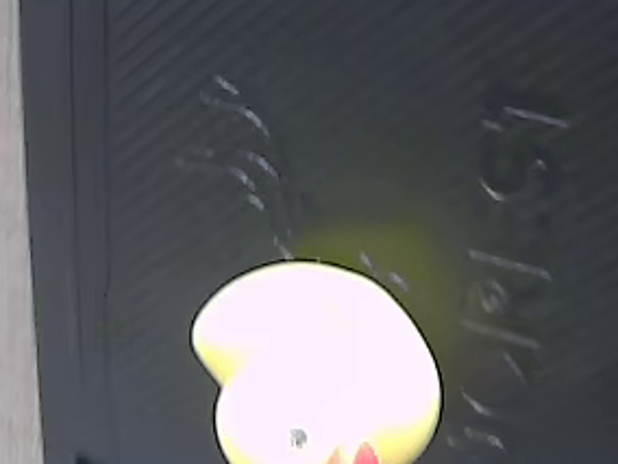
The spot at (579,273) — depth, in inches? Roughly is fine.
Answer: Around 6 inches.
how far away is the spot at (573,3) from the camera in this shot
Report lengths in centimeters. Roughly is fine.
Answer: Around 13 centimeters.
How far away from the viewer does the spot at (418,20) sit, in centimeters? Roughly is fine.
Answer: Around 14 centimeters.
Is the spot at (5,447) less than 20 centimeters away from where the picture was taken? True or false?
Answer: False.
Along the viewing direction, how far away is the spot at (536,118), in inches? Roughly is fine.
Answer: Around 5 inches.
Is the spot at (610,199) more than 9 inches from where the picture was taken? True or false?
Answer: False.
